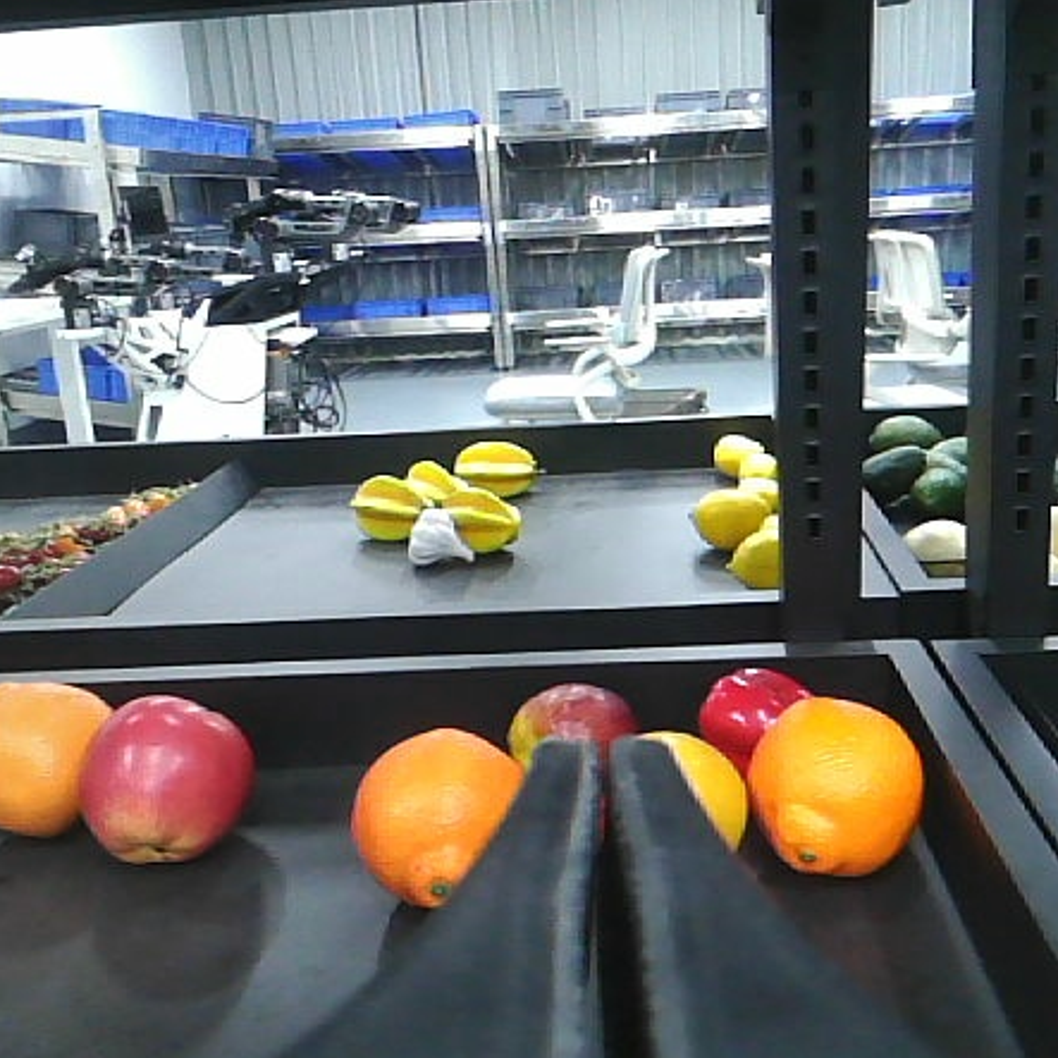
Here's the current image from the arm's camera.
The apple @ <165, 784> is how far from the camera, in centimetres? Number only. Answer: 67.0
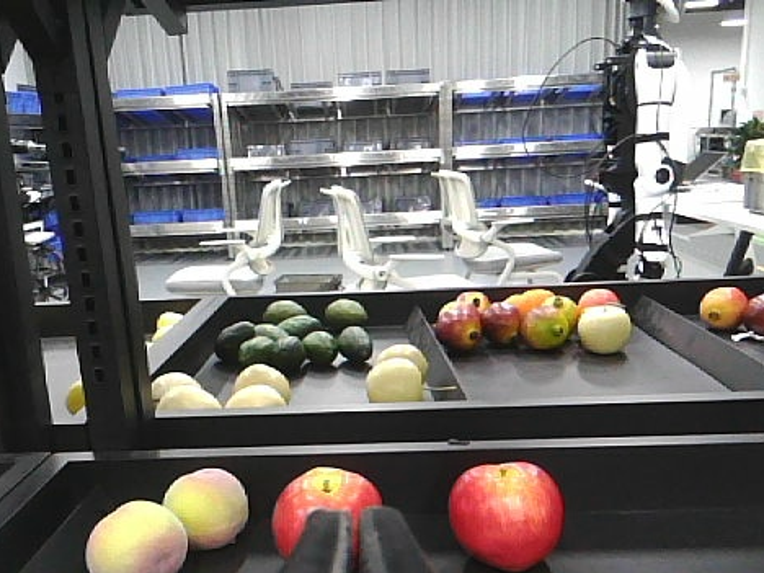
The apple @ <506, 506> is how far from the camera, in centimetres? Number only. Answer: 67.4
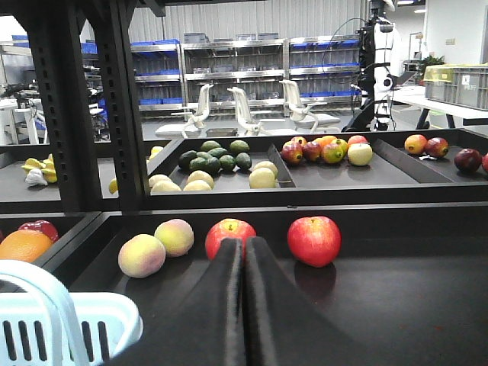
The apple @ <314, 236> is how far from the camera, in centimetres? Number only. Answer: 67.4
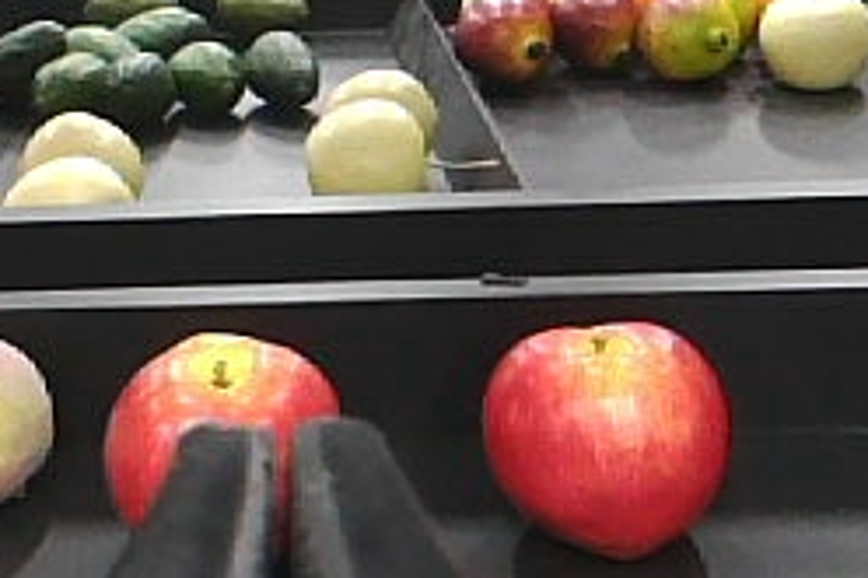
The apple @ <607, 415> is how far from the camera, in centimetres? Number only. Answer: 67.5
